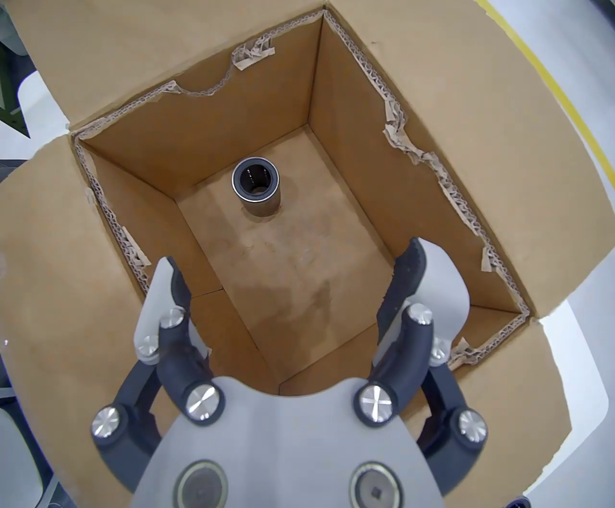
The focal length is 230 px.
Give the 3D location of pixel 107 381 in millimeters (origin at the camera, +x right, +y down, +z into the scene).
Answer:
(-123, 88, 139)

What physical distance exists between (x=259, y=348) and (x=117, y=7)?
348 mm

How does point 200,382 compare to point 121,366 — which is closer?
point 200,382

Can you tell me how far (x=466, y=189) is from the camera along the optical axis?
0.16m

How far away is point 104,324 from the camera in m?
0.14

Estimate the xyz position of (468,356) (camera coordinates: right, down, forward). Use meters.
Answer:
(0.124, 0.082, 0.157)

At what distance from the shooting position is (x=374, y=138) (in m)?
0.21

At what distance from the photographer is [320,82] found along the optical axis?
0.24 metres

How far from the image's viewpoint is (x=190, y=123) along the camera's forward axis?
21.2cm

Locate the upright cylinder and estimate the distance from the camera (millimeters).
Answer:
(255, 184), 290 millimeters

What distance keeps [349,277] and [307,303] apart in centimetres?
6.6

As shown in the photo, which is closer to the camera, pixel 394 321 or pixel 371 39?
pixel 394 321

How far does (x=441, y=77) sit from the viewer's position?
0.548 ft

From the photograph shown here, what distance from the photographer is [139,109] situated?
16.9cm

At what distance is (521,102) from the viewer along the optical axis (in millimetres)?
163

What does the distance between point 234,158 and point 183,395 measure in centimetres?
29.6

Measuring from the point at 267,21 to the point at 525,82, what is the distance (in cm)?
21.6

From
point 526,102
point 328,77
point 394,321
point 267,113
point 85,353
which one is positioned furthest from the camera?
point 267,113
